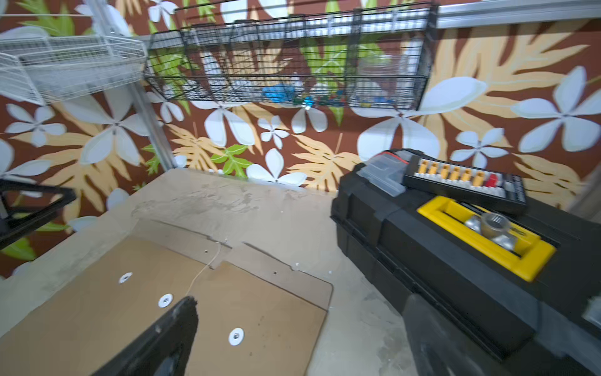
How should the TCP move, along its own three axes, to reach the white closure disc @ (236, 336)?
10.6 cm to the left / 27.6 cm down / 14.9 cm forward
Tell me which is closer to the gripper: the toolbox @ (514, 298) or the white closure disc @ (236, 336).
toolbox
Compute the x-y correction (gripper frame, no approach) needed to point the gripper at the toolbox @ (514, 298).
20.5 cm to the right / 9.0 cm down
